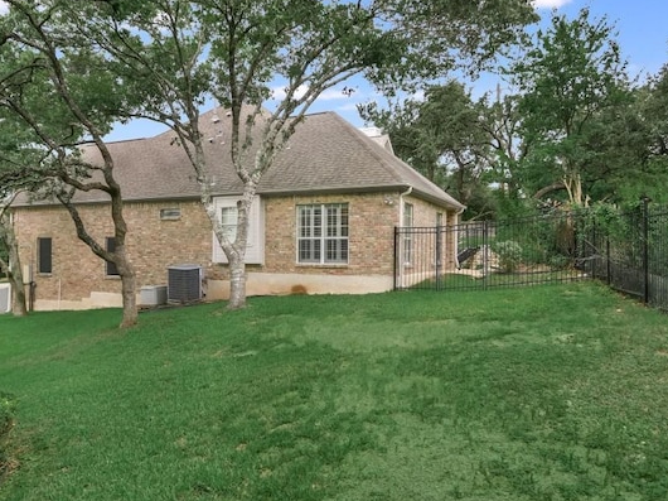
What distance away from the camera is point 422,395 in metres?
4.79

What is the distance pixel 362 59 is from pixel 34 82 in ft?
26.6

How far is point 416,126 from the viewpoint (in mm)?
28682

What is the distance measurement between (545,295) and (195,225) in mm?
10834

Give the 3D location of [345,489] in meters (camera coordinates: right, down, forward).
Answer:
(0.08, 1.68, 3.26)

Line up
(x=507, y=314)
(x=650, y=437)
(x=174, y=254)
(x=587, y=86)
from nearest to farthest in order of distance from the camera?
(x=650, y=437)
(x=507, y=314)
(x=174, y=254)
(x=587, y=86)

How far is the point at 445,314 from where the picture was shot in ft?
28.4

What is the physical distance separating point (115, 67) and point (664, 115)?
20.2 metres

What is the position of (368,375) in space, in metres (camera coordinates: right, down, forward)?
(0.42, 1.51, 5.59)

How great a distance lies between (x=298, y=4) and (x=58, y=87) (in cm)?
620

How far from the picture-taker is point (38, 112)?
1283cm

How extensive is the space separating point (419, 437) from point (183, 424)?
242 centimetres

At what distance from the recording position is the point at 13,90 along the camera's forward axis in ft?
35.5

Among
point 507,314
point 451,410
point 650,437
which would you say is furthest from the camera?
point 507,314

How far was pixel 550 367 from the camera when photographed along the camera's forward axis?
516cm

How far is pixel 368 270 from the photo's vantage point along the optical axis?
501 inches

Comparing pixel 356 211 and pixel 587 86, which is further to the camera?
pixel 587 86

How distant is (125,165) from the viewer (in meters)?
18.2

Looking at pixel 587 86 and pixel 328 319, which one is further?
pixel 587 86

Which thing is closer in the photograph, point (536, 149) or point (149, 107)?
point (149, 107)

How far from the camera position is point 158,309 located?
14.1 meters

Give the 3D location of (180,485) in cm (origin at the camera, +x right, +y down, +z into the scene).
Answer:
(-116, 178, 348)

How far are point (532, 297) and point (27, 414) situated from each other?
889cm
